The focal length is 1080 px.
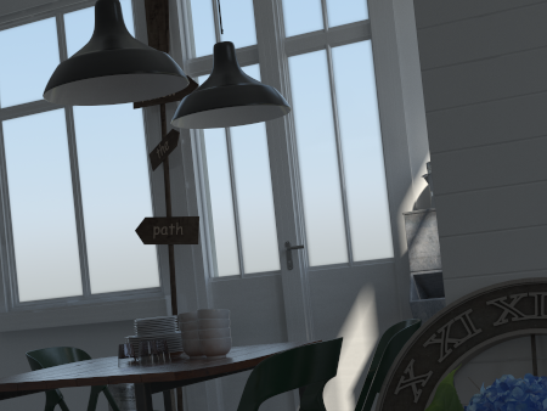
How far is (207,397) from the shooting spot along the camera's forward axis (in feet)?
22.4

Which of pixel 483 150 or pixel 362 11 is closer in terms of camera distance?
pixel 483 150

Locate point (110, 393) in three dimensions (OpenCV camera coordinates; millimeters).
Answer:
(-927, 1068, 6031)

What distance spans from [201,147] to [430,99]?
323cm

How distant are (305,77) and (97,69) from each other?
95.9 inches

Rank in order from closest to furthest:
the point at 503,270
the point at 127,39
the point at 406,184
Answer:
1. the point at 503,270
2. the point at 127,39
3. the point at 406,184

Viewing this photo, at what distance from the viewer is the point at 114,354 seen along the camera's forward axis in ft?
23.4

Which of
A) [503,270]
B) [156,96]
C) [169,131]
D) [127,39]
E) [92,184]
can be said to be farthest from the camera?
[92,184]

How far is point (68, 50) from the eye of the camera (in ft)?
24.3

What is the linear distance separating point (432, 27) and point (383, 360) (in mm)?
1417

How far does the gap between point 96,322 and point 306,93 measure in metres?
2.01

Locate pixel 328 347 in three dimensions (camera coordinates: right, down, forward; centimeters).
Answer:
(19, 49, 376)

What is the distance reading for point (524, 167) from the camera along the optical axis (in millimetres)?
3780

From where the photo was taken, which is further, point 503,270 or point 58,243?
point 58,243

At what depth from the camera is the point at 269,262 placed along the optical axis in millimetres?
6764

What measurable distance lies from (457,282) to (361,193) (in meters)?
2.72

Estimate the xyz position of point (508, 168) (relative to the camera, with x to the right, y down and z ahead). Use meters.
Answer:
(0.80, -0.12, 3.80)

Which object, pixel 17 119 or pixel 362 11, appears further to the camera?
pixel 17 119

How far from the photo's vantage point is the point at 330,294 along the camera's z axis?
6.58m

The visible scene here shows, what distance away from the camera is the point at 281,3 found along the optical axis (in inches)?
267

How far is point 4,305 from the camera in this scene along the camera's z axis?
7478 millimetres

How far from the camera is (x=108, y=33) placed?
4.70 meters

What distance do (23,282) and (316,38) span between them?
2682mm
